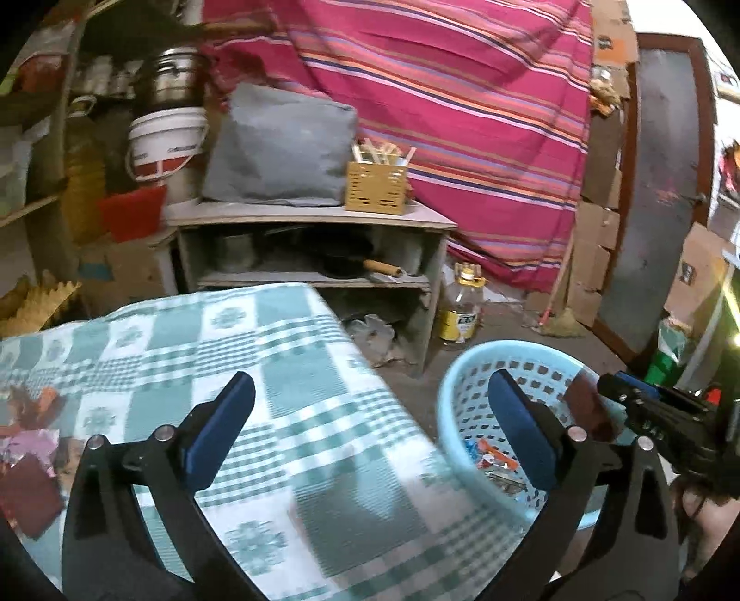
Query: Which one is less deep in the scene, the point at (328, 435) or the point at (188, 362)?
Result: the point at (328, 435)
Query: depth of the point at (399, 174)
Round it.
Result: 0.70 metres
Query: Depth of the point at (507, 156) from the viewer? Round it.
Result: 1.02 metres
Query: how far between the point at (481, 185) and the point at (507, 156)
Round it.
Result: 0.19 metres
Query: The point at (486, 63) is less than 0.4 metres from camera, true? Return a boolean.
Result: false
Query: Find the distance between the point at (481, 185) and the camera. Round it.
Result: 1.06 metres
